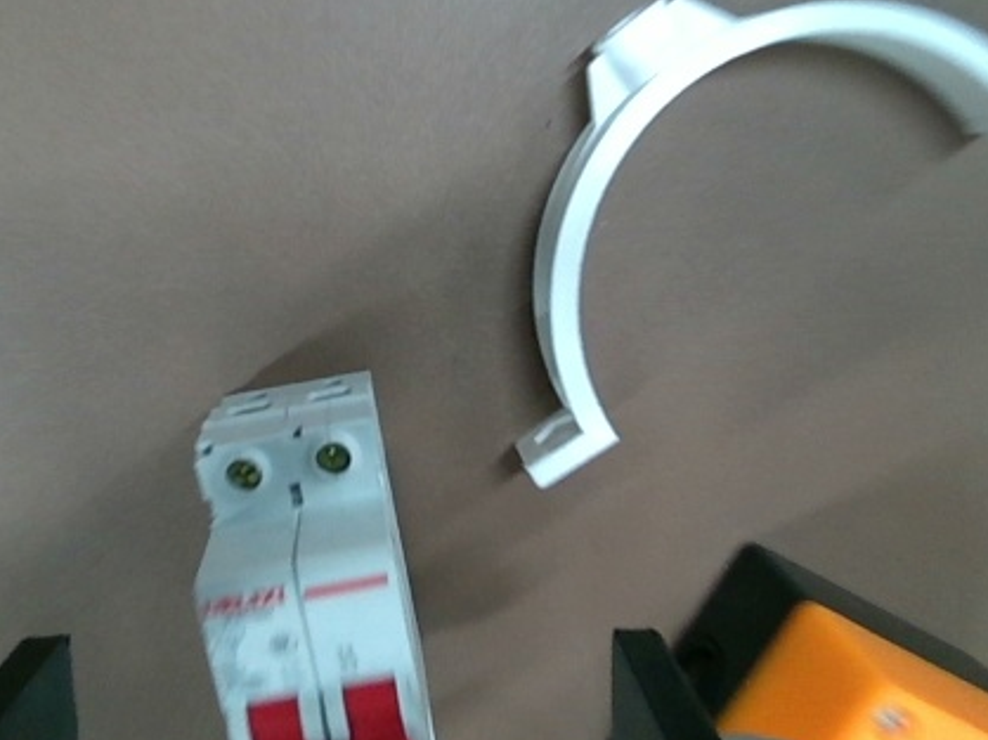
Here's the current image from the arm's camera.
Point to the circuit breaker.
(308, 587)
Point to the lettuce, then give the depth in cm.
I can't spot any lettuce.
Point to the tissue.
I can't see the tissue here.
